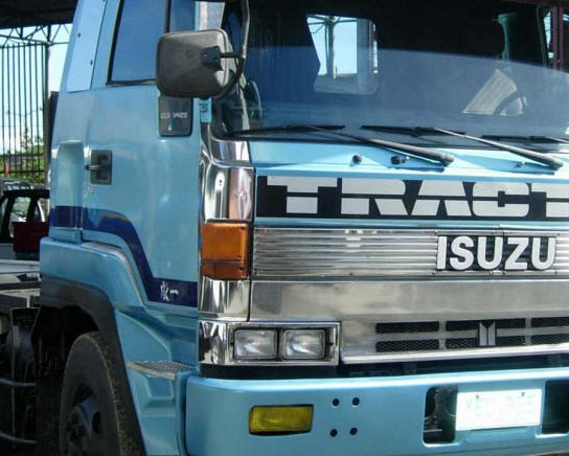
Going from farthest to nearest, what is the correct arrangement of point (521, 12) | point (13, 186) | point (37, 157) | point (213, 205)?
1. point (37, 157)
2. point (13, 186)
3. point (521, 12)
4. point (213, 205)

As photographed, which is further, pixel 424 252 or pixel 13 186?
pixel 13 186

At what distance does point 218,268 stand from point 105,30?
149cm

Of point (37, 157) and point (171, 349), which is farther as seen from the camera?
point (37, 157)

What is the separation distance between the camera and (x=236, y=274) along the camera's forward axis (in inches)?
143

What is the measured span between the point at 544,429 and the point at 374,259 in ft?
2.96

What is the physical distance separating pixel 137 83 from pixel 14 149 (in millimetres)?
21236

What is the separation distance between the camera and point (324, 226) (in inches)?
147

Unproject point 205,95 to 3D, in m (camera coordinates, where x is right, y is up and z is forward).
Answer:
(-0.26, 0.44, 3.64)

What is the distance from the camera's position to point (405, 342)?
386 cm

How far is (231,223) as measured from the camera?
363cm

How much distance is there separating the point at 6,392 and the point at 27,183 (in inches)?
491

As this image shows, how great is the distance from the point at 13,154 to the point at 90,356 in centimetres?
2096

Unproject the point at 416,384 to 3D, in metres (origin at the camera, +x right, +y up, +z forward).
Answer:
(0.45, -0.53, 3.70)

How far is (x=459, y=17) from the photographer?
4324 millimetres

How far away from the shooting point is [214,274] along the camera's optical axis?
3648mm

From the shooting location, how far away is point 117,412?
4.12 meters

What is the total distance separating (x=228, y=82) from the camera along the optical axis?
12.1 ft

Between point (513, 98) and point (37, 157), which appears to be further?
point (37, 157)

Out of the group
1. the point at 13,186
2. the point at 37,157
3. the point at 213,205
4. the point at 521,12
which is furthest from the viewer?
the point at 37,157

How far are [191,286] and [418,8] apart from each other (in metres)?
1.43

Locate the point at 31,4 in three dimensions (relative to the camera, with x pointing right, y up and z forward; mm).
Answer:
(-5075, 4487, 22055)

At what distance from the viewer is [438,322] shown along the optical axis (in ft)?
12.8
